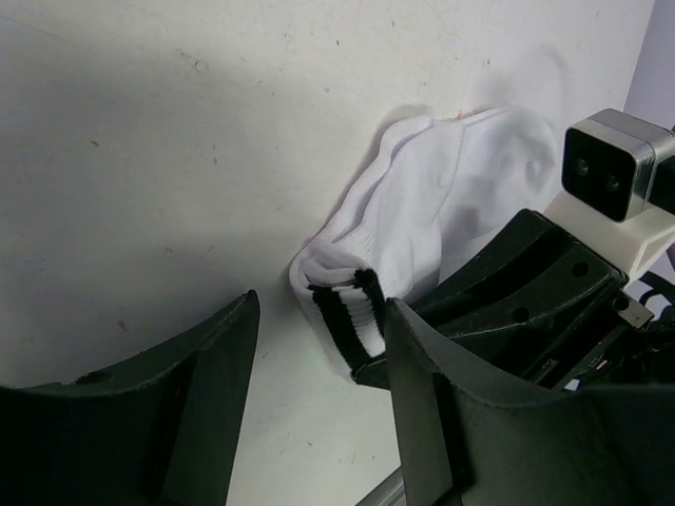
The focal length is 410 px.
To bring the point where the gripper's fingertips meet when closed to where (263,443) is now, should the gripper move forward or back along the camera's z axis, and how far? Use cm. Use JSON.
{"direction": "forward", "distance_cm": 3.1}

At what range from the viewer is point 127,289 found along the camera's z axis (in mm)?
117

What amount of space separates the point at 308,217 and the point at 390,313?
0.05m

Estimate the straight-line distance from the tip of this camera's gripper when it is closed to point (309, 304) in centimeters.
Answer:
1.2

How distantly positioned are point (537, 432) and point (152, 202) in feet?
0.35

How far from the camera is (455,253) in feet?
0.91

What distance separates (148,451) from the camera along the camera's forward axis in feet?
0.22

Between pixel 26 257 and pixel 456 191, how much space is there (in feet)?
0.72

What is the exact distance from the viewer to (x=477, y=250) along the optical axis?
30.3cm

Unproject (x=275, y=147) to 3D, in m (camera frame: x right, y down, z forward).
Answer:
(-0.021, -0.038, 0.142)

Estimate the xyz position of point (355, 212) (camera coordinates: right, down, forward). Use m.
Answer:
(0.009, -0.019, 0.184)

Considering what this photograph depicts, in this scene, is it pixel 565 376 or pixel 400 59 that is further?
pixel 565 376

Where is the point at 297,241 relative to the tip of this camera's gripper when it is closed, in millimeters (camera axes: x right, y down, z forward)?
(-9, -23, 14)

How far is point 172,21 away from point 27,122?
0.04 meters

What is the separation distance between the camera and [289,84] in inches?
5.49

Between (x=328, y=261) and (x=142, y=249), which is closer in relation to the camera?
(x=142, y=249)

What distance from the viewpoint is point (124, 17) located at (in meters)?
0.10

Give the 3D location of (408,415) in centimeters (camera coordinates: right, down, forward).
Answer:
(1.8, 3.9, 10.0)

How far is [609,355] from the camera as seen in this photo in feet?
0.75

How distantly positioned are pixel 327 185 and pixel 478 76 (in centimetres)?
13.3

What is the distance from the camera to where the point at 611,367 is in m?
0.24

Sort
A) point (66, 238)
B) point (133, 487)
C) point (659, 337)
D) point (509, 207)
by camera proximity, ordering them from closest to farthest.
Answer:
1. point (133, 487)
2. point (66, 238)
3. point (659, 337)
4. point (509, 207)

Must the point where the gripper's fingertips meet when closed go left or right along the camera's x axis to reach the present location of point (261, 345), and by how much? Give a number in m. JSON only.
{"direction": "left", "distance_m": 0.024}

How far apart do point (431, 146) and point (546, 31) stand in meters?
0.17

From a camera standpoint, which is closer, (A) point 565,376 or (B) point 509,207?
(A) point 565,376

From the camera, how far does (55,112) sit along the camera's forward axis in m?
0.09

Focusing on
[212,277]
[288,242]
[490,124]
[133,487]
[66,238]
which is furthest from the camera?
[490,124]
